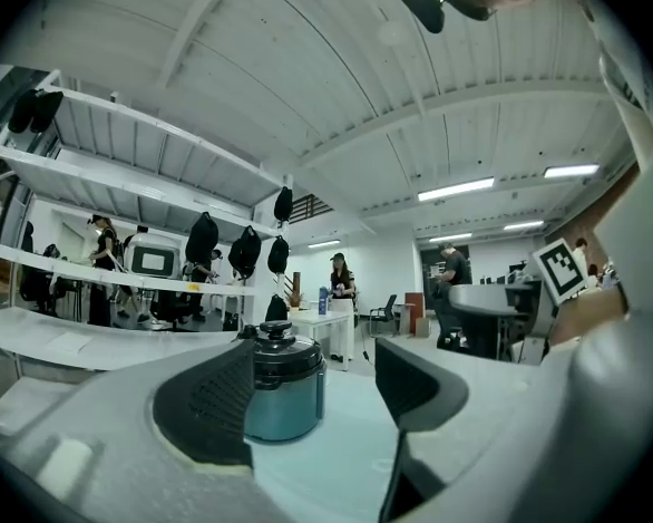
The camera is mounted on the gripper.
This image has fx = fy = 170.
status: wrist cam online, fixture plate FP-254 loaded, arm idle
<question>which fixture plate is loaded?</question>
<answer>Fixture plate FP-254 is loaded.</answer>
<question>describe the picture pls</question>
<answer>A wide-angle gripper view shows a teal pressure cooker with a black lid between two dark fingers on a white surface, with people, desks and white shelving in a bright room behind it.</answer>
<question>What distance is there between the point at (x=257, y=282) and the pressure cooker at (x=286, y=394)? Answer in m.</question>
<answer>Around 1.32 meters.</answer>
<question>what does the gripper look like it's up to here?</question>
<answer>It seems to be lining up to grasp the object between its jaws.</answer>
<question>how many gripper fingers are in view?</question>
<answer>There are two gripper fingers in view.</answer>
